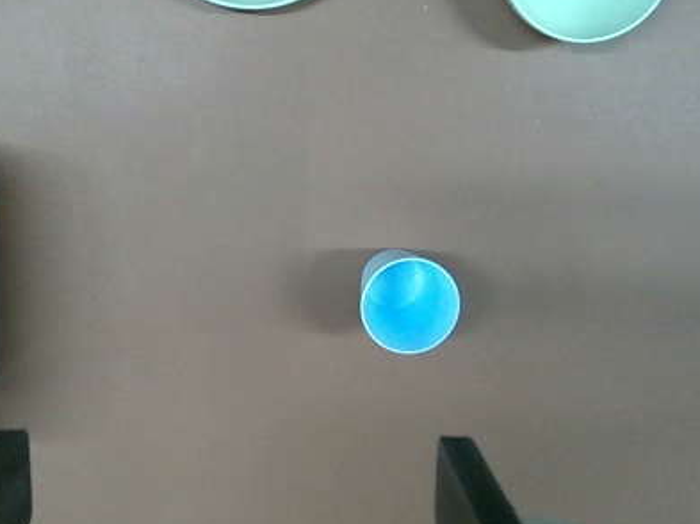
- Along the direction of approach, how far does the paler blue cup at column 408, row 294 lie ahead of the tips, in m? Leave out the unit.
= 0.429
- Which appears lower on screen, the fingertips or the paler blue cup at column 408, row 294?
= the fingertips
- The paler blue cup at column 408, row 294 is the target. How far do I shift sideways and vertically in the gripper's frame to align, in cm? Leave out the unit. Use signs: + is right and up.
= +12.2, -4.6
